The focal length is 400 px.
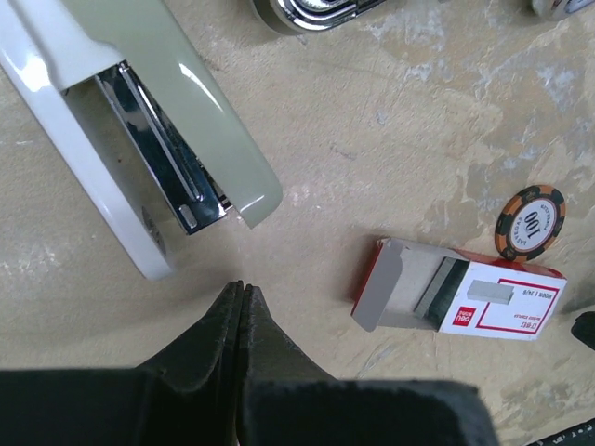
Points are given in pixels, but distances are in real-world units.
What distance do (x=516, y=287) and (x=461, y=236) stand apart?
0.119 feet

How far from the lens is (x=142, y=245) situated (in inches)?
4.40

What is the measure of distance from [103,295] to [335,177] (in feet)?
0.324

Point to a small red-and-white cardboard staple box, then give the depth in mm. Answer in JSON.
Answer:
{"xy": [497, 302], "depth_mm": 196}

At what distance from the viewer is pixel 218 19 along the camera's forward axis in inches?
4.90

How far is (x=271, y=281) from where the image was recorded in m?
0.165

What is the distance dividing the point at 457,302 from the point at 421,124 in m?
0.081

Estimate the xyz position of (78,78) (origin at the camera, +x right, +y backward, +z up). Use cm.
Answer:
(-5.4, -9.4, 3.6)

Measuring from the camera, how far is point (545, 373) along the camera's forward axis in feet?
0.850

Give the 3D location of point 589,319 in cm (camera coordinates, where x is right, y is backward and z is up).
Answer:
(15.6, -22.5, -5.2)

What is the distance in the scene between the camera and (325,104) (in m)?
0.147

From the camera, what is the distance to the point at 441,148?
17.2cm

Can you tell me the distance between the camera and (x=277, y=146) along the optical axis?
0.146 metres

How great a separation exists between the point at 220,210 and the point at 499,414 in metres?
0.238

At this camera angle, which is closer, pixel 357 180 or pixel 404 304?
pixel 357 180

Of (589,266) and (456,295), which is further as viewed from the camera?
(589,266)

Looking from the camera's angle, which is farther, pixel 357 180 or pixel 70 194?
pixel 357 180

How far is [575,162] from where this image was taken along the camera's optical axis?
0.202 m
